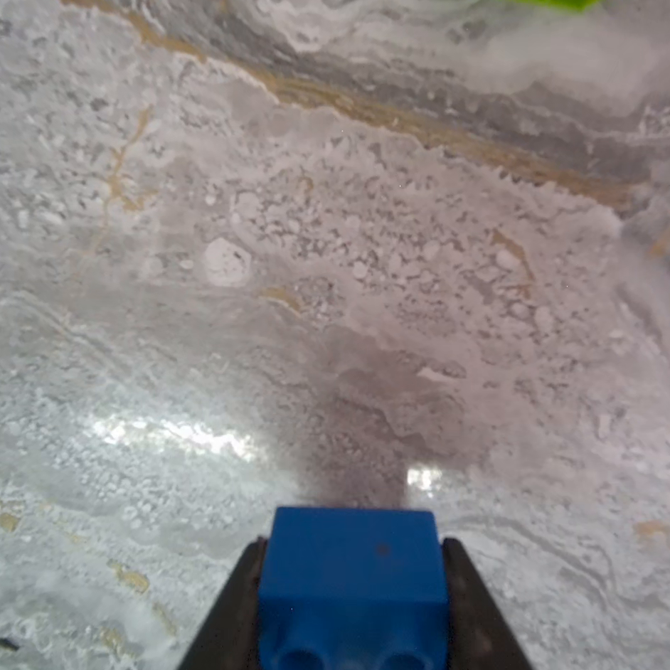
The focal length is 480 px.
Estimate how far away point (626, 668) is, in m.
0.129
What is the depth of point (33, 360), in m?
0.112
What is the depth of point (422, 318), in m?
0.109
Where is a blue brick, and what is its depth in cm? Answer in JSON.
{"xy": [353, 575], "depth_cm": 7.8}
